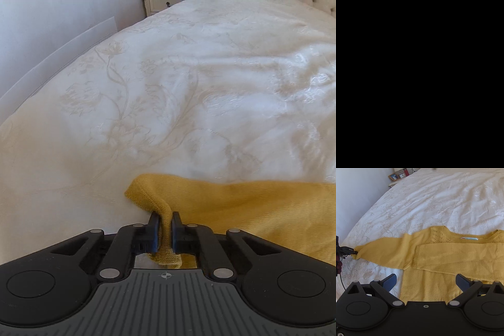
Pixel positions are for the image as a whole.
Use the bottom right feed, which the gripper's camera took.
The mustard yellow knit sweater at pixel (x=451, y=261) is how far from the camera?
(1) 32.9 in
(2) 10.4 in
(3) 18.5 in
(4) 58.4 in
2

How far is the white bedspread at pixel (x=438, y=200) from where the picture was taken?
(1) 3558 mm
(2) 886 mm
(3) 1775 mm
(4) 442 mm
4

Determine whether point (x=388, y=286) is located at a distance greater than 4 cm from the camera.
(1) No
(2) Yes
2

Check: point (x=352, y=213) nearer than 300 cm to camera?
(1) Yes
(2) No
1

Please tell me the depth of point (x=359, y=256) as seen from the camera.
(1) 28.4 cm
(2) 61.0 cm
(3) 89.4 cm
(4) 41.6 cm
4

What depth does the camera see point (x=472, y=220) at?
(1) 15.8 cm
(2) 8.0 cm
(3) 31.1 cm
3

